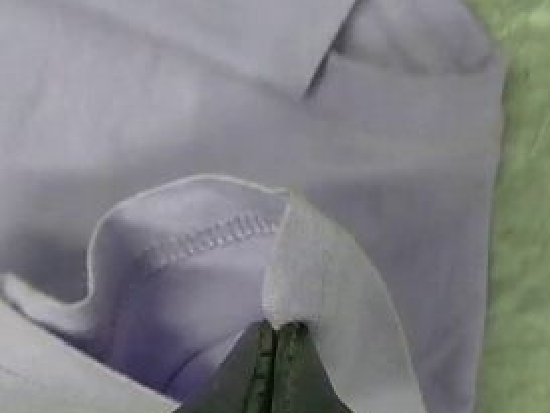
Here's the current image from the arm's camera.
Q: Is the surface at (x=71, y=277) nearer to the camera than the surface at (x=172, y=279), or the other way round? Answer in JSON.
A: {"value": "surface at (x=172, y=279)"}
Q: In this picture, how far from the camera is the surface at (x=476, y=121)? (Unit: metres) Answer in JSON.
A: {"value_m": 0.258}
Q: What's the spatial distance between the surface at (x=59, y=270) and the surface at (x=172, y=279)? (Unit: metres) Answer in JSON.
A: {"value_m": 0.070}
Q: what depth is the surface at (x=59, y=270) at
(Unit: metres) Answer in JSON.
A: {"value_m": 0.275}
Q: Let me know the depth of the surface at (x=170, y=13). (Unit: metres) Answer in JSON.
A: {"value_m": 0.264}
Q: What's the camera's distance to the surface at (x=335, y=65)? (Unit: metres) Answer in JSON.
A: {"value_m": 0.263}
